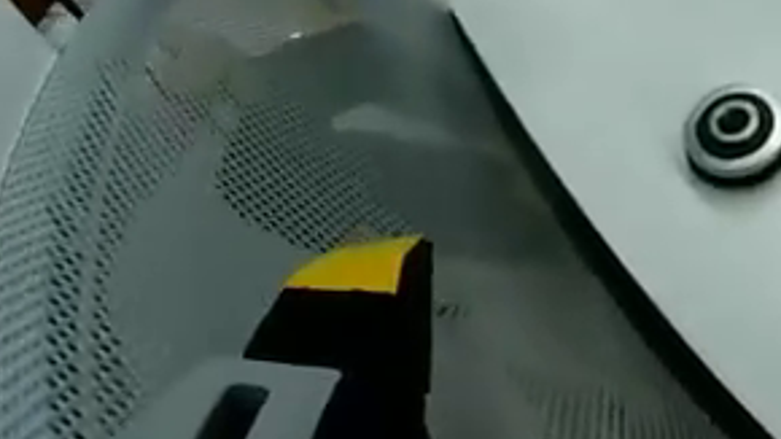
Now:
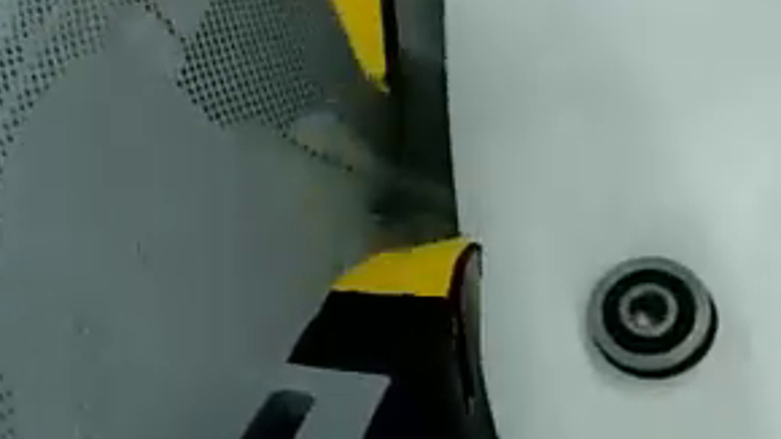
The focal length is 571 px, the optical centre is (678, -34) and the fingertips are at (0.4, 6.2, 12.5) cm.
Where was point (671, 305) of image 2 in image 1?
[752, 112]
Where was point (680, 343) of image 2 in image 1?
[767, 140]
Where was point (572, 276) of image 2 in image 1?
[661, 134]
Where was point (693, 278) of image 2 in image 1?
[758, 91]
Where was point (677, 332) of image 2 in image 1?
[762, 132]
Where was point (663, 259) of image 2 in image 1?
[731, 85]
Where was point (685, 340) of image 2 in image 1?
[771, 137]
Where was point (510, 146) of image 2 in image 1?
[563, 77]
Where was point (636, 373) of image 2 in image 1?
[740, 182]
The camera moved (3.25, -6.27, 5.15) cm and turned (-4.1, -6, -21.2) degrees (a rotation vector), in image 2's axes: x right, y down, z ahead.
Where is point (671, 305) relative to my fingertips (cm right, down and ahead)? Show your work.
In image 1: (752, 112)
Lens distortion: too large to triangulate
Depth ≈ 16.5 cm
Right of the camera ≈ -0.2 cm
Down from the camera ≈ 11.2 cm
Offset = (right, down, depth) - fingertips = (-0.2, 11.2, 16.5) - (0.4, 6.2, 12.5) = (-0.6, 5.0, 4.0) cm
Between the fingers? no
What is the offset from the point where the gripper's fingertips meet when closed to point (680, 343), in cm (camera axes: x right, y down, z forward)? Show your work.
In image 1: (767, 140)
Lens distortion: too large to triangulate
Depth ≈ 15.6 cm
Right of the camera ≈ 0.0 cm
Down from the camera ≈ 12.2 cm
Offset = (right, down, depth) - fingertips = (0.0, 12.2, 15.6) - (0.4, 6.2, 12.5) = (-0.4, 6.0, 3.1) cm
Between the fingers? no
